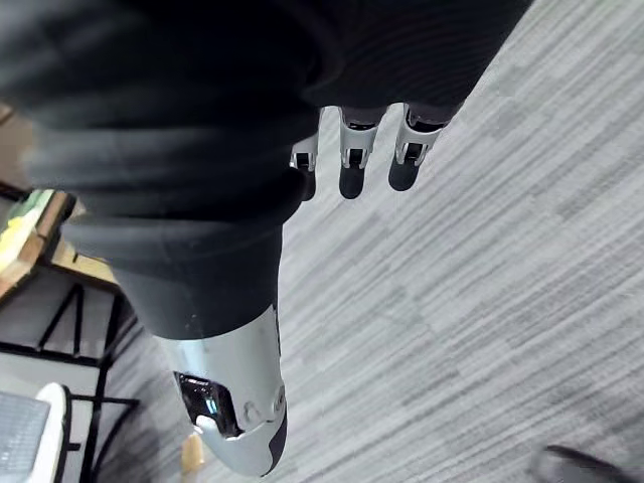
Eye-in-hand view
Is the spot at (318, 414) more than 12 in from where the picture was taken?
Yep
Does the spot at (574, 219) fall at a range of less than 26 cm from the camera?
Nope
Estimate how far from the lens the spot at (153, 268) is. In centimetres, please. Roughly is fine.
It's 6 cm away.
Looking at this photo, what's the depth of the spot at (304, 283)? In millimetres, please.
Its depth is about 1034 mm.
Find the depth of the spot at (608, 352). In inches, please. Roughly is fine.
19 in.
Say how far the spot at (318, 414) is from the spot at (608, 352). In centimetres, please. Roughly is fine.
roughly 61 cm
